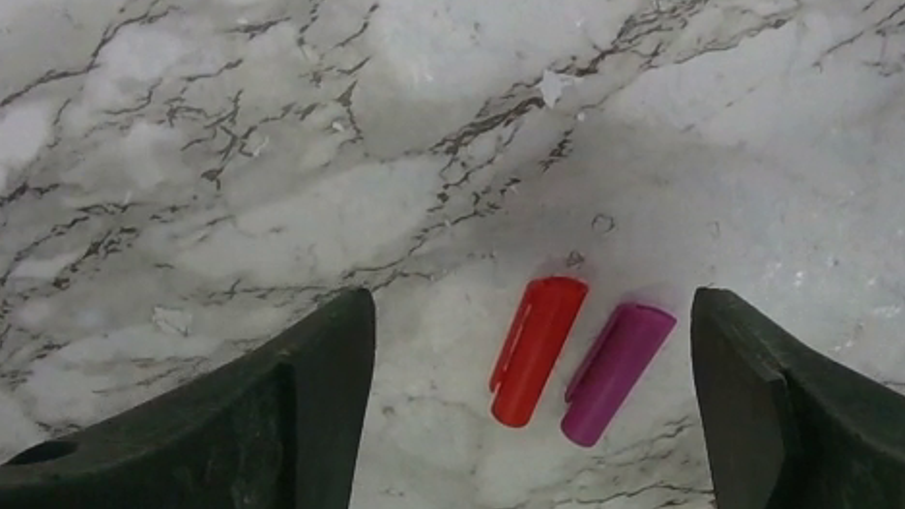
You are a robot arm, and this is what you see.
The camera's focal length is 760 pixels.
Input: Could you estimate how far the magenta cap located at (635, 331) is from the fingertips of the gripper? Tell me briefly.
Output: Estimated at 5 centimetres.
Input: What's the approach distance from the fingertips to the red pen cap located at (550, 308)? Tell me briefly.
Output: Approx. 2 centimetres.
